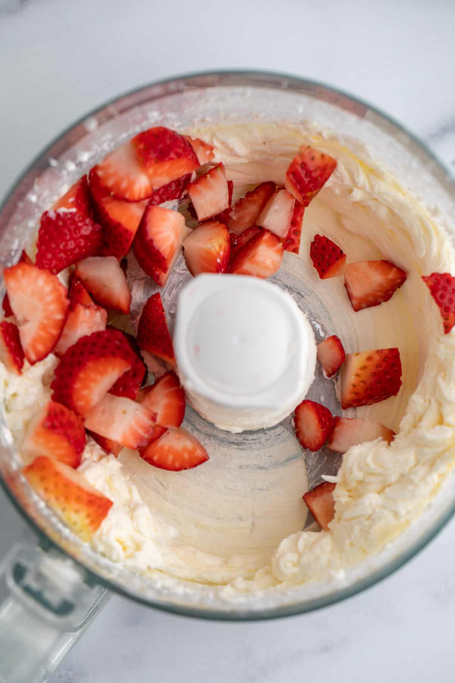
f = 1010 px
Query: Planning a pinch grasp on the white plastic center column located at (242, 351): how wide is it?
Result: roughly 4.9 centimetres
Query: Planning a pinch grasp on the strawberry chunk located at (68, 231): how wide is it?
Result: roughly 2.4 centimetres
Query: How far apart are the white plastic center column located at (242, 351) and the sliced strawberry located at (68, 495) in real space, point to point?
Result: Around 8.0 centimetres, point to point.
